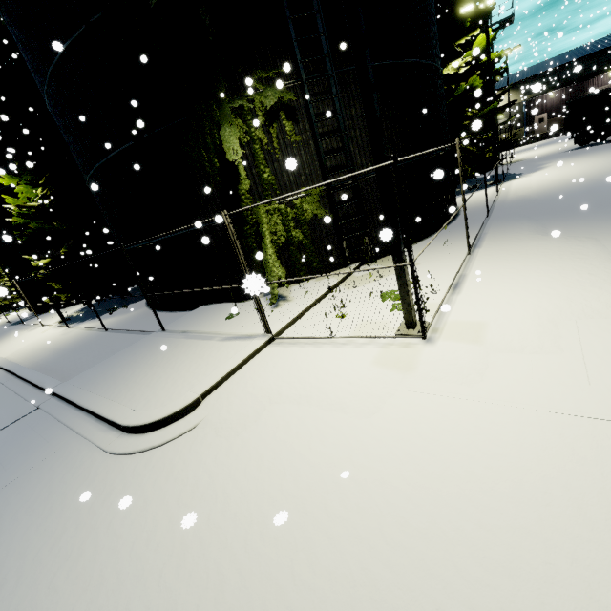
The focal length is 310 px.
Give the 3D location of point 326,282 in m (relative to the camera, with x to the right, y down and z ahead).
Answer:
(0.71, -0.77, 10.04)

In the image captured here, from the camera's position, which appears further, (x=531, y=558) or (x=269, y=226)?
(x=269, y=226)

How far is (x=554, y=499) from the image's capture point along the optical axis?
2.76 meters

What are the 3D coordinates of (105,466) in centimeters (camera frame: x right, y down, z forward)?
(-329, 265, 503)

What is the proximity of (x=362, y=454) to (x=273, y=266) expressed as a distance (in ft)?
21.1

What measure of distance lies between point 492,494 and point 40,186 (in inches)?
937

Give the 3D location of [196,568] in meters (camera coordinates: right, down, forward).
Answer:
(-1.11, 2.67, 3.10)

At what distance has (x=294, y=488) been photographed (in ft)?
11.9

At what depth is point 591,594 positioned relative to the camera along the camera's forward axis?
216 centimetres

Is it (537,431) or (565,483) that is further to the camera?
(537,431)

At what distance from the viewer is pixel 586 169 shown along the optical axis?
16297 millimetres

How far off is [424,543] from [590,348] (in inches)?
146

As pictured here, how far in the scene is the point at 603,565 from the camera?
228 centimetres

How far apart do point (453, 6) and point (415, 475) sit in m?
25.1

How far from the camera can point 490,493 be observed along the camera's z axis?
2967 mm

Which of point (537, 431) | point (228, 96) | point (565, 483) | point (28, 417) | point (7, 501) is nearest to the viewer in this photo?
point (565, 483)

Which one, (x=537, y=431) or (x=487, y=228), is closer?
(x=537, y=431)

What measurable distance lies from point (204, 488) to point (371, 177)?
395 inches

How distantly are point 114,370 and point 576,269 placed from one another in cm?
1116

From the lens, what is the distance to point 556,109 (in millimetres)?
44750

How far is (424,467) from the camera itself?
340 centimetres

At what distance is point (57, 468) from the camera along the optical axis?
534 centimetres

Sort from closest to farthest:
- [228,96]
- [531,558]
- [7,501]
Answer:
[531,558]
[7,501]
[228,96]
